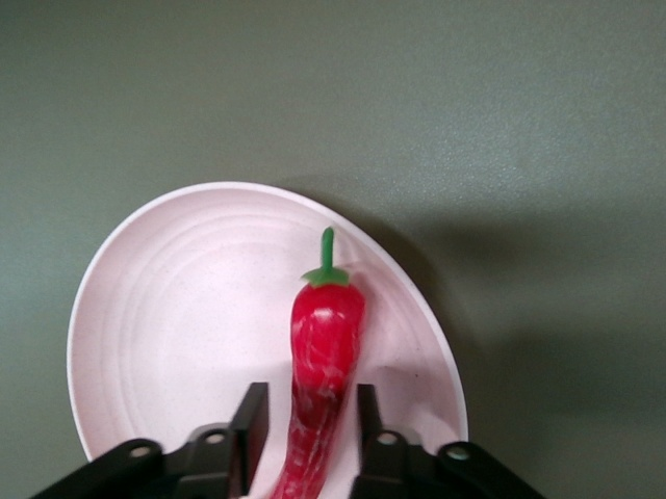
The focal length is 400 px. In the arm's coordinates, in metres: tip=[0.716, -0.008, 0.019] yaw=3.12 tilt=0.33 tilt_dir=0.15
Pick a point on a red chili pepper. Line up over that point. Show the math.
Red chili pepper: pixel (326, 343)
Spot straight below the gripper: (311, 406)
Offset right in the image ≈ 0.008 m
Offset up in the image ≈ 0.029 m
Image right, in the arm's axes = (cos(yaw), sin(yaw)) = (cos(3.12), sin(3.12)) = (-1.000, 0.022)
Image up, in the arm's axes = (-sin(yaw), cos(yaw)) = (-0.022, -1.000)
Move = offset right * image right + offset up * image up = 0.008 * (-1.000, 0.022) + 0.029 * (-0.022, -1.000) = (-0.009, -0.029) m
Target = tip + move = (0.716, -0.008) + (-0.009, -0.029) = (0.707, -0.037) m
Distance to move = sqrt((-0.009)^2 + (-0.029)^2) = 0.030 m
Lined up to begin with (within 0.02 m)? 0.030 >= 0.02, so no
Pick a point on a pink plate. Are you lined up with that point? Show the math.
Pink plate: pixel (177, 311)
Spot straight below the gripper: (311, 406)
Offset right in the image ≈ -0.081 m
Offset up in the image ≈ 0.028 m
Image right, in the arm's axes = (cos(yaw), sin(yaw)) = (cos(3.12), sin(3.12)) = (-1.000, 0.022)
Image up, in the arm's axes = (-sin(yaw), cos(yaw)) = (-0.022, -1.000)
Move = offset right * image right + offset up * image up = -0.081 * (-1.000, 0.022) + 0.028 * (-0.022, -1.000) = (0.080, -0.030) m
Target = tip + move = (0.716, -0.008) + (0.080, -0.030) = (0.796, -0.038) m
Distance to move = sqrt(0.080^2 + (-0.030)^2) = 0.085 m
Lined up (within 0.02 m)? 0.085 >= 0.02, so no
